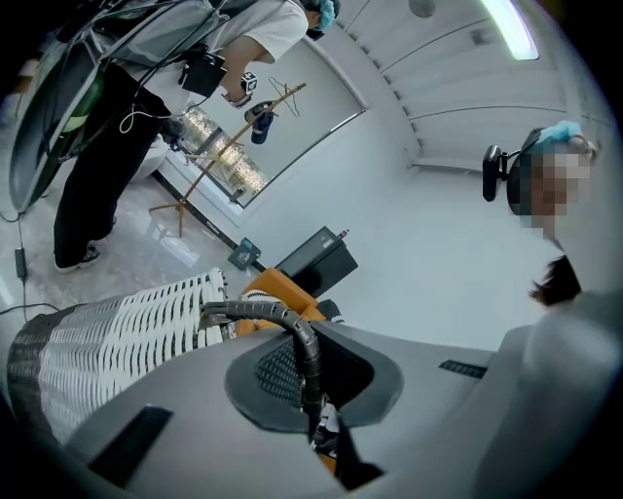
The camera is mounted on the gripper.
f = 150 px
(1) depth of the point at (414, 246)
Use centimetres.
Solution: The estimated depth of the point at (414, 246) from the camera is 109.6 cm.
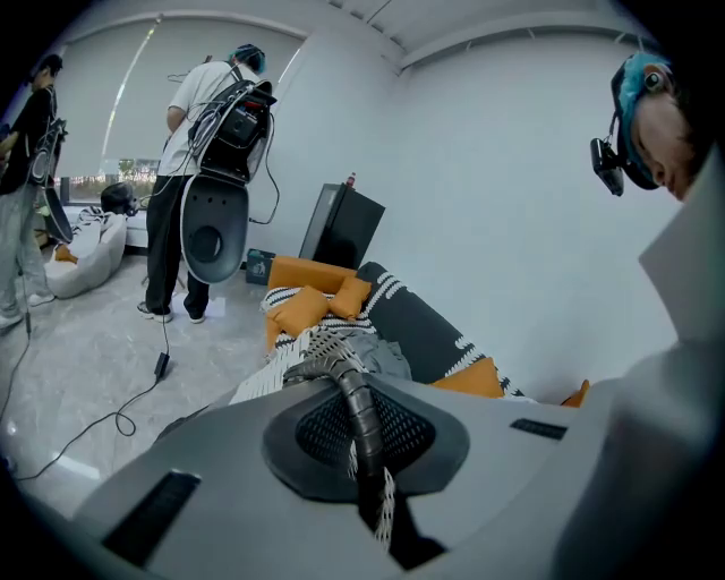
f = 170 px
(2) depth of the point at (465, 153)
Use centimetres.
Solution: The estimated depth of the point at (465, 153) from the camera is 68.2 cm.
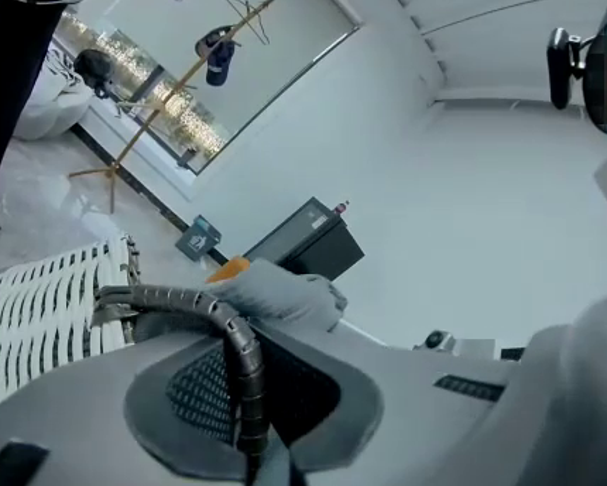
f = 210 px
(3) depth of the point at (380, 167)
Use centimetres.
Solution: The estimated depth of the point at (380, 167) from the camera is 185.5 cm.
